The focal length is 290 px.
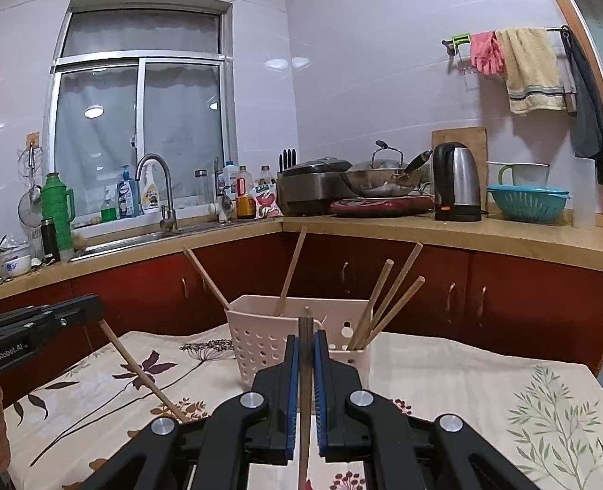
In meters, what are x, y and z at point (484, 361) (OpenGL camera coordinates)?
(0.324, -0.197, -0.400)

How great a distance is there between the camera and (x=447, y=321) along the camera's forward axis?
0.62 meters

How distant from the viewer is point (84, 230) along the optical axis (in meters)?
1.08

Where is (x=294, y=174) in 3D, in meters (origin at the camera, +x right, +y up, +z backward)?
(-0.028, 0.299, -1.202)

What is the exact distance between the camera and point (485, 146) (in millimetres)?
909

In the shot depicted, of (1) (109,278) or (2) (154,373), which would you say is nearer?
(2) (154,373)

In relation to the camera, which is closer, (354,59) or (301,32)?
(354,59)

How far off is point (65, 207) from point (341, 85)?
151.0 cm

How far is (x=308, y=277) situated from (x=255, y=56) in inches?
59.18

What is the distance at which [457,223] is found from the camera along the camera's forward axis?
0.70 metres

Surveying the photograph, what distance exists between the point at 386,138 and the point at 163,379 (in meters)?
1.34

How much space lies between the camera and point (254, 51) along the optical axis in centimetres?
157.5

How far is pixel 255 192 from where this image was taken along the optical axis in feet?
4.55

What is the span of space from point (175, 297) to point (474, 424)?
2.874ft

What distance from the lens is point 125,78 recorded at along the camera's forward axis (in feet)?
4.19

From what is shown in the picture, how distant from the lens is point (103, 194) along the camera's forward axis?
1.31m

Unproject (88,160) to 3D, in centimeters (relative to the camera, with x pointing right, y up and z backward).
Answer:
(-119.3, 50.7, -124.7)

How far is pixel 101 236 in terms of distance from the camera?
3.731 feet

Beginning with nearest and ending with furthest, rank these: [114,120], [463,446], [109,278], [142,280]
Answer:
1. [463,446]
2. [109,278]
3. [142,280]
4. [114,120]

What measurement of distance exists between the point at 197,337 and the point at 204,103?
1.54 meters

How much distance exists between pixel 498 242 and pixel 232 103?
159.9 centimetres

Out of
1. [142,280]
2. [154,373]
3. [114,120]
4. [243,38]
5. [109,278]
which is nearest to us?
[154,373]

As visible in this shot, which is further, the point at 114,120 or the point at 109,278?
the point at 114,120
